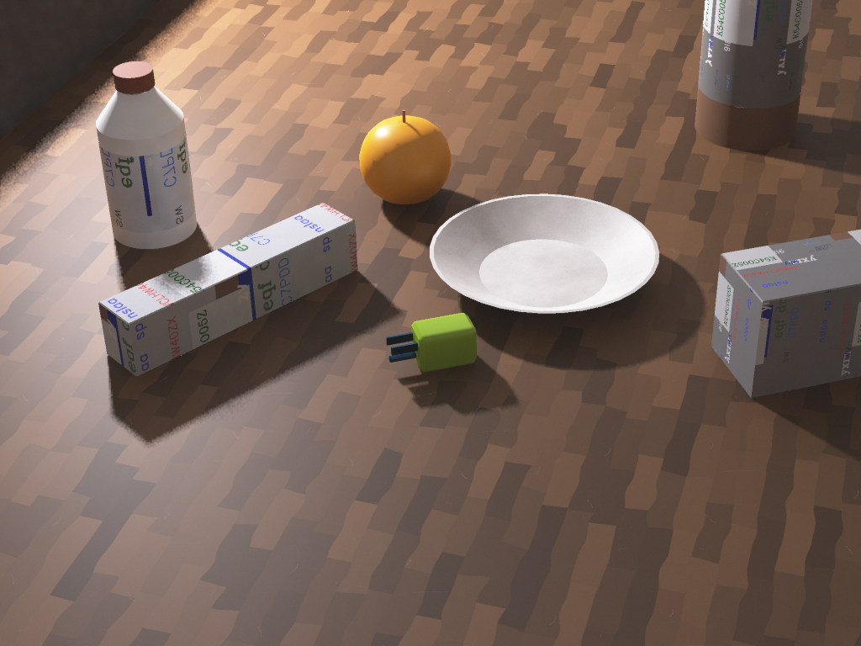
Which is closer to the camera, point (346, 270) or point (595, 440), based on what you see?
point (595, 440)

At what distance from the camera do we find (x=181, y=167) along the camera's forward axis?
1.181 meters

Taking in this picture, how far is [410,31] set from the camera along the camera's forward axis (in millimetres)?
1544

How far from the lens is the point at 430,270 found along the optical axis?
1166mm

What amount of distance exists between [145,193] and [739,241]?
0.461 metres

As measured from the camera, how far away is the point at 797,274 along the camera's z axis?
3.302 feet

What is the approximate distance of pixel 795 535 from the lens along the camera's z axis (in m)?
0.911

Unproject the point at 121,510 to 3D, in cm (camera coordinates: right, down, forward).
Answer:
(-19.0, 11.6, 94.2)

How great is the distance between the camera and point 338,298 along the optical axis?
113.7 centimetres

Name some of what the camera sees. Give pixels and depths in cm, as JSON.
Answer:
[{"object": "box", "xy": [228, 288], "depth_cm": 108.3}, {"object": "charger", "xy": [437, 343], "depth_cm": 104.2}]

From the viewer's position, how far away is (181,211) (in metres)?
1.197

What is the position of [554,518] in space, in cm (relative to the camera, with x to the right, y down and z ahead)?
(7.5, 11.9, 92.8)

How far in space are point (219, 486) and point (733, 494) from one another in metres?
0.319

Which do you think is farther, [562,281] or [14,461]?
[562,281]

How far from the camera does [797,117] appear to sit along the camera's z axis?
1.331m

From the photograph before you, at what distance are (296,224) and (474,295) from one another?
0.485ft

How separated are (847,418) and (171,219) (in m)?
0.531

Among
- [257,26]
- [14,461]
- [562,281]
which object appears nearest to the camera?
[14,461]
